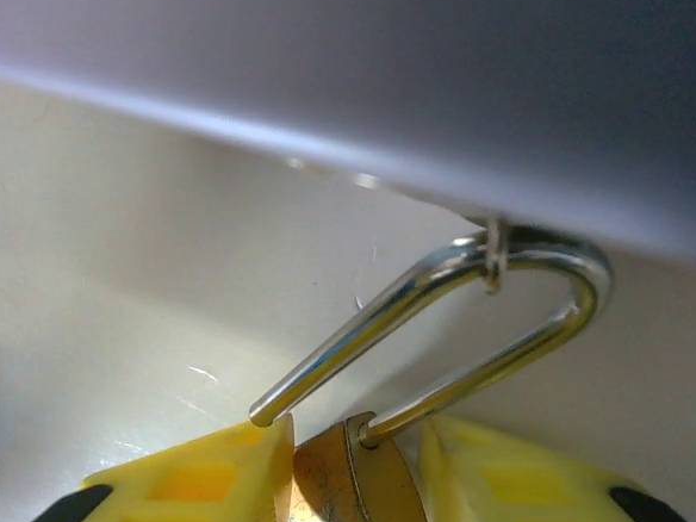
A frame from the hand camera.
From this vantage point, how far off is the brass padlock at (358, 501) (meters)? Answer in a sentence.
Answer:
Measured from the camera, the brass padlock at (358, 501) is 0.087m away.
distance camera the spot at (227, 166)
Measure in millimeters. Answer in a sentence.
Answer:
In camera coordinates, the spot at (227, 166) has a depth of 107mm.
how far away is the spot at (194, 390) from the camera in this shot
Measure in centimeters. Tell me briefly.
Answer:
The camera is separated from the spot at (194, 390) by 11.6cm.
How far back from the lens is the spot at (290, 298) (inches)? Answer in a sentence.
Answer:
Seen from the camera, the spot at (290, 298) lies at a depth of 4.1in.
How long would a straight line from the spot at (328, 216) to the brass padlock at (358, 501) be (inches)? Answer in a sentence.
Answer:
The direct distance between the spot at (328, 216) and the brass padlock at (358, 501) works out to 2.2in.
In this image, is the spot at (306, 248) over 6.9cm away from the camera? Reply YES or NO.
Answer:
YES.
